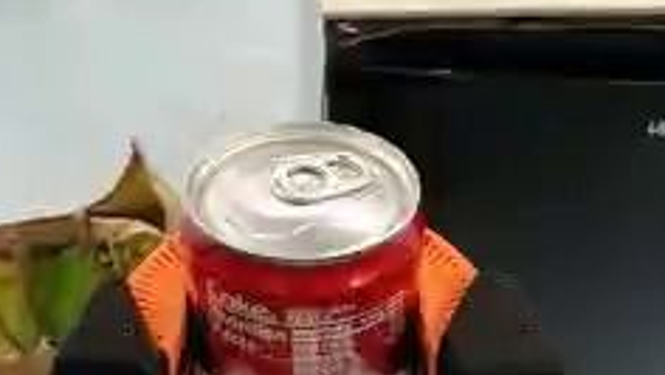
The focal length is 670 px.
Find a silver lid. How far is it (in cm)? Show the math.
Pixel: (291, 193)
Edges: (187, 194), (418, 194)
Size in pixels = 418 - 187 = 231 px
True size ≈ 5.6 cm
Depth = focal length × true size / size in pixels = 670 × 5.6 / 231 = 16.2 cm
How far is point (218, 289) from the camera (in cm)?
15.6
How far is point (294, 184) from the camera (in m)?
0.17
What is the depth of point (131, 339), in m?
0.14
